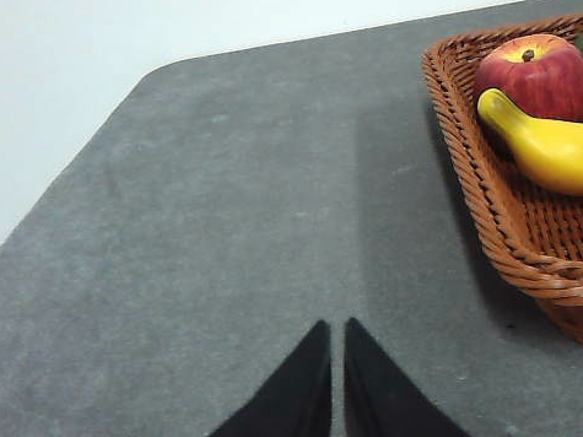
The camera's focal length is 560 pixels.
Distance between the spot at (97, 316) and the spot at (392, 140) please
Answer in cm. Say it as you would aloud. Answer: Twenty-five centimetres.
What's the range from the camera to the spot at (79, 422) in cm? Say it as you would aloud. Answer: Twenty-eight centimetres.
Would the spot at (34, 286) be farther from the viewpoint than the spot at (236, 12)? True or false? Answer: False.
What's the depth of the spot at (392, 140) in this frame in cm? Say it as you would aloud. Answer: Forty-four centimetres.
Depth of the spot at (371, 384) from the viewer in cm? Say it as you would aloud. Answer: Nine centimetres.
quick check: the spot at (97, 316) or the spot at (470, 161) closer to cam? Answer: The spot at (470, 161).
